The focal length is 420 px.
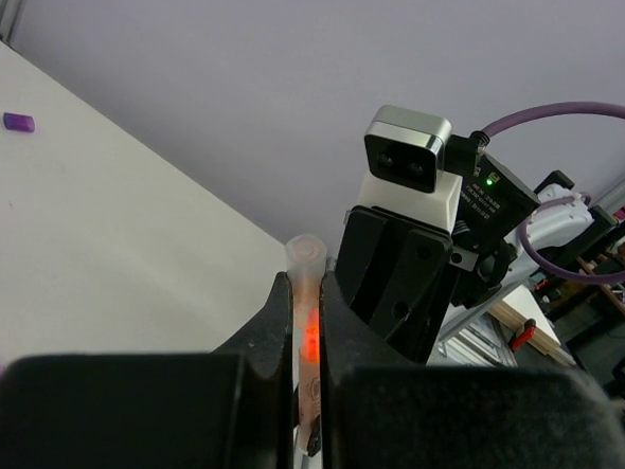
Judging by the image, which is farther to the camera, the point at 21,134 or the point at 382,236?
the point at 21,134

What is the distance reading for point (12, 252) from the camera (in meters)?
0.428

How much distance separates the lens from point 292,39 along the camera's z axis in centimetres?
67.2

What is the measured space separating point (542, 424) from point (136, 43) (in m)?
0.823

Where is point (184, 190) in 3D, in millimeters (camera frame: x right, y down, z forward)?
(-217, -76, 704)

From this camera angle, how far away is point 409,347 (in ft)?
0.770

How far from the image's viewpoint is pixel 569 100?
66.2 centimetres

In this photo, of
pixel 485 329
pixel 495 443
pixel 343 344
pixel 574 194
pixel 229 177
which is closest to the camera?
pixel 495 443

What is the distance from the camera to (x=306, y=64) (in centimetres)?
68.7

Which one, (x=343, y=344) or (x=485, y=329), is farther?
(x=485, y=329)

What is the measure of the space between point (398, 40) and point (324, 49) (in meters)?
0.119

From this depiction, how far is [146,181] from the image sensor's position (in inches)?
25.75

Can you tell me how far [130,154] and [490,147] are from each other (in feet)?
1.994

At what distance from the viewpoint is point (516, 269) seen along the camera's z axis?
51.6 cm

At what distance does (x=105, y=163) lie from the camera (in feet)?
2.039

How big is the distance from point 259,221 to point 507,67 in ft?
1.694

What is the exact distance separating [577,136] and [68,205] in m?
0.780

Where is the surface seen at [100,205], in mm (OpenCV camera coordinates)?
(-285, -38, 552)

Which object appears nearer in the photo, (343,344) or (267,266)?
(343,344)

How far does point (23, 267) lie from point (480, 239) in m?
0.437

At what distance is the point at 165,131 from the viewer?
773 mm

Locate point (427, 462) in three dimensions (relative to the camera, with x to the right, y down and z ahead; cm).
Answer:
(0.8, 1.7, 3.0)

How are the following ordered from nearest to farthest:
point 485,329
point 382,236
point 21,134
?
1. point 382,236
2. point 21,134
3. point 485,329
